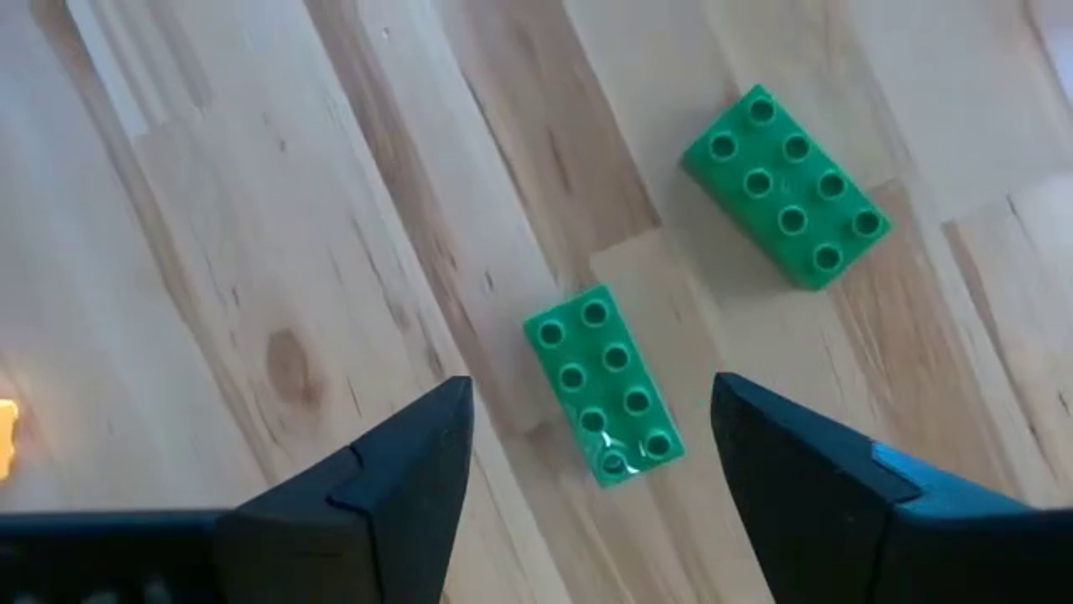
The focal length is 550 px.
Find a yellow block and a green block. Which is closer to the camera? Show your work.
Yellow block: at (9, 438), depth ≈ 22.1 cm
Green block: at (758, 161), depth ≈ 17.5 cm
Comparison: 17.5 < 22.1
Closer: green block
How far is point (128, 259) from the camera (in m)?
0.22
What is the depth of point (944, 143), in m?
0.19
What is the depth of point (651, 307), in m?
0.20
